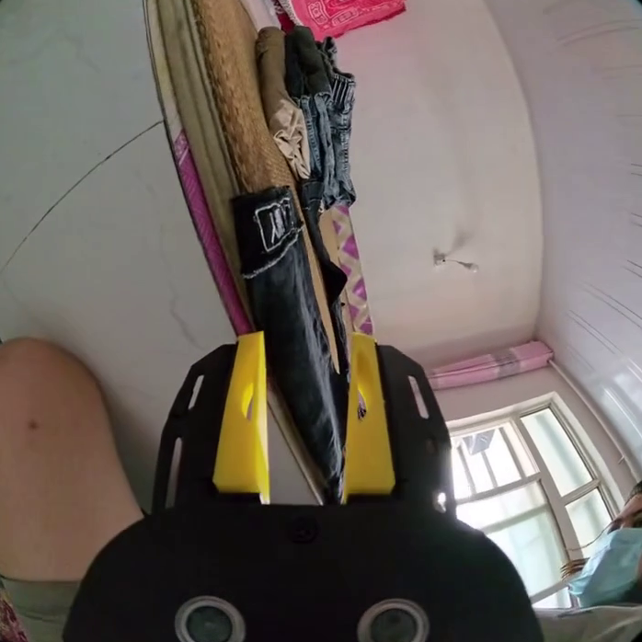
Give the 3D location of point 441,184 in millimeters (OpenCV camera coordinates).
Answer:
(1321, -1488, 2458)

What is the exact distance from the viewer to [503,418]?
2685mm

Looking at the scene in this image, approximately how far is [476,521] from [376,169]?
3.737m

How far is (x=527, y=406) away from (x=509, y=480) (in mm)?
1058

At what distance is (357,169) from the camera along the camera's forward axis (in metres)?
2.451

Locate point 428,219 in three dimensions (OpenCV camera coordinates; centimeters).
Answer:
(119.5, -113.3, 265.6)

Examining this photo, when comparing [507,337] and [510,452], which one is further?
[507,337]

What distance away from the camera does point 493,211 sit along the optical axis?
2.519 m

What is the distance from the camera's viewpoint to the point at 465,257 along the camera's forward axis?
2814 mm

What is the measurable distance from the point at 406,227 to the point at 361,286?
849mm

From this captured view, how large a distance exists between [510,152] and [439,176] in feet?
3.253

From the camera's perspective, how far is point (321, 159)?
610mm

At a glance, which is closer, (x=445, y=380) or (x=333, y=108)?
(x=333, y=108)

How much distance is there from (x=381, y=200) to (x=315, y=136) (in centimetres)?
232.3

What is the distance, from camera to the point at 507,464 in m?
2.249

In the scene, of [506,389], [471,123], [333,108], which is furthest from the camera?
[506,389]

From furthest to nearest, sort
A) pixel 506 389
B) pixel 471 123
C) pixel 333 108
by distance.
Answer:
pixel 506 389, pixel 471 123, pixel 333 108

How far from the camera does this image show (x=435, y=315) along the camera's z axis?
3190 mm

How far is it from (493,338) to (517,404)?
1.015 meters

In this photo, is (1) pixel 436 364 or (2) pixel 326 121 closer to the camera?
(2) pixel 326 121

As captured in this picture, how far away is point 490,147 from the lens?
7.116 feet

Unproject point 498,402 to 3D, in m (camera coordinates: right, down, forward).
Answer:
(2.263, 0.996, 2.758)

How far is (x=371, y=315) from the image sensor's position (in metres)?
3.233
